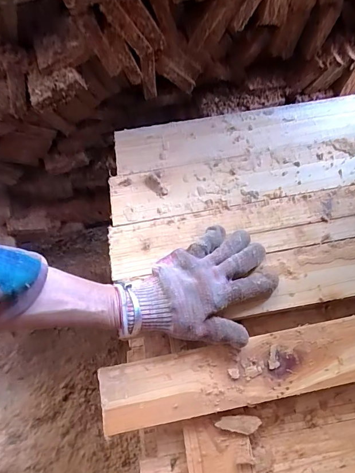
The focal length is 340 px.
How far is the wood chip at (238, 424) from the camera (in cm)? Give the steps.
Edge pixels: (215, 422), (258, 429)
Actual span: about 4.9 cm
Span in the image = sqrt((258 - 215)^2 + (429 - 422)^2) = 44 px
Distance = focal length * actual span / span in the image = 340 * 4.9 / 44 = 37.9 cm
